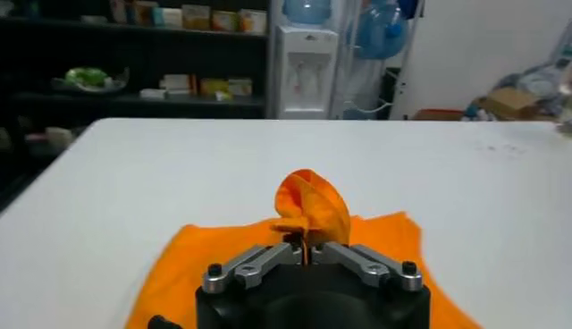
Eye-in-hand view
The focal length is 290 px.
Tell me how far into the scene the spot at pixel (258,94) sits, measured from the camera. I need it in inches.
74.6

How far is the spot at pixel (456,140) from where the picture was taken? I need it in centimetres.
67.0

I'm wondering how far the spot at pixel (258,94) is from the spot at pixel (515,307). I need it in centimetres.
175.8

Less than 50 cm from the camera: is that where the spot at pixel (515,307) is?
Yes.

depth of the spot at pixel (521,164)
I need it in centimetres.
59.2

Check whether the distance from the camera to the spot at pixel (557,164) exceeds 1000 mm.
No.

